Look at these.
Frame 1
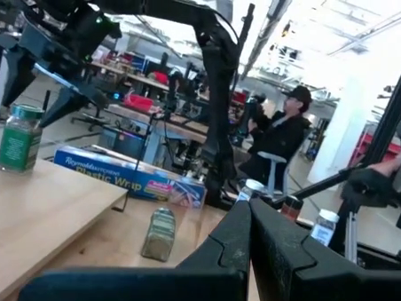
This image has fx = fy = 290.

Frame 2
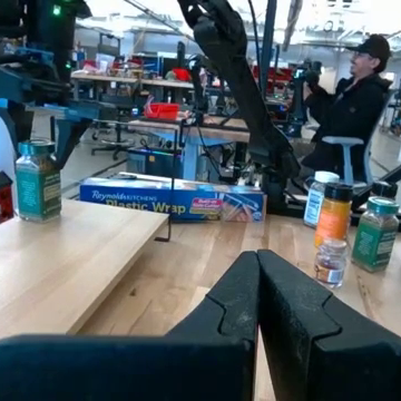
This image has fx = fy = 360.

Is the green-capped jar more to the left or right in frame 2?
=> Left.
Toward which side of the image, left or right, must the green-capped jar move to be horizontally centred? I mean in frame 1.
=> Right.
